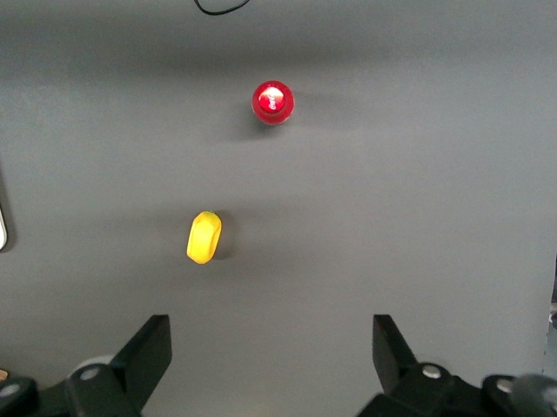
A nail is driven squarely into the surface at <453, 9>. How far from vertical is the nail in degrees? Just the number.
0
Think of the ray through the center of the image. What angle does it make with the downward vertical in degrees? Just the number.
14
